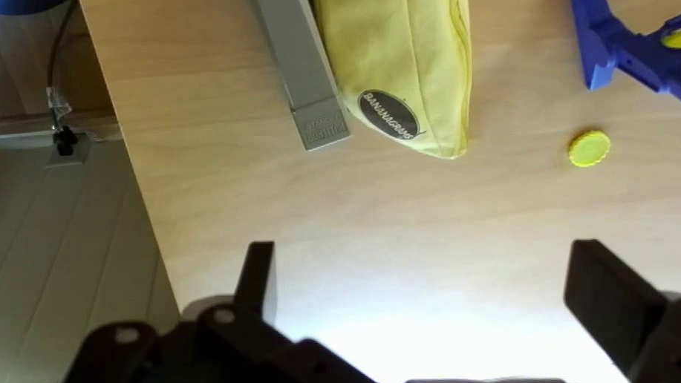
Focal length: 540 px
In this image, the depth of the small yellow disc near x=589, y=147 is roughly 0.44 m.
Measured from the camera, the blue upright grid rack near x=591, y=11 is 0.35 m away.
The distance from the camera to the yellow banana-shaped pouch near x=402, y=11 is 0.31 m.
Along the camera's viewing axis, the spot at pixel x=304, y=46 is 0.31 m out.
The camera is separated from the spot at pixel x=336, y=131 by 0.33 m.
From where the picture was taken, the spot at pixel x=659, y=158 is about 0.47 m away.
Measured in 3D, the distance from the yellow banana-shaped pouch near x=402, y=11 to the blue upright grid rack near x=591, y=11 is 0.14 m.
